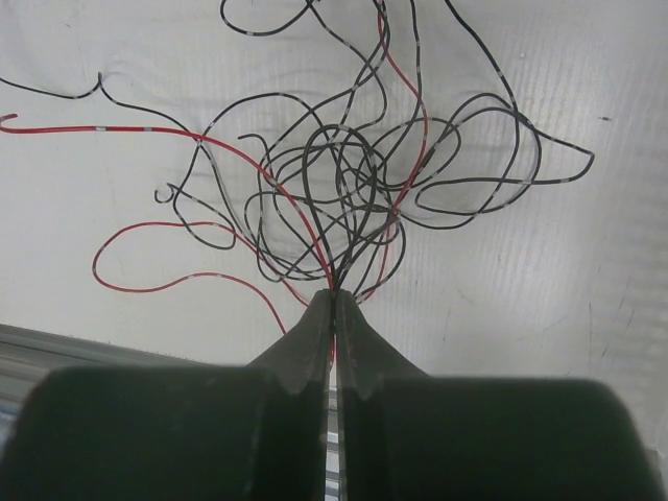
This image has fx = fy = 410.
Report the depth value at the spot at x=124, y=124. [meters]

0.258 meters or so.

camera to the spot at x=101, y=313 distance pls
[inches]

12.6 inches from the camera.

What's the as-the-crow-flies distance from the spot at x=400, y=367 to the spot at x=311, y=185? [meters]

approx 0.173 meters

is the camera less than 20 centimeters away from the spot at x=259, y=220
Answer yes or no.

No

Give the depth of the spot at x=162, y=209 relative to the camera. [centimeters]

Roughly 27.3 centimeters from the viewpoint.

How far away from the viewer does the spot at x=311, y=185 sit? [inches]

Estimated at 9.4 inches.

